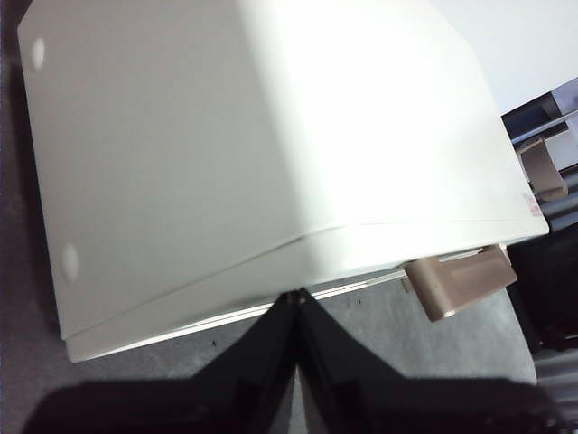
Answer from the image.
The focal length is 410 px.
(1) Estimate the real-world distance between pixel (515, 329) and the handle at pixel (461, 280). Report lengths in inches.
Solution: about 32.4 in
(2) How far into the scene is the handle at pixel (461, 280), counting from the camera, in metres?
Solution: about 0.192 m
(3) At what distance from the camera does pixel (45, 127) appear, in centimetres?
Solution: about 21.7 cm
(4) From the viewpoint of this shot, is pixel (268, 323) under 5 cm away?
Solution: no
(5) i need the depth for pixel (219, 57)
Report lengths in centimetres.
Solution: about 13.7 cm
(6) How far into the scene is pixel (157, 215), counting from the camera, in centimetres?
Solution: about 15.9 cm
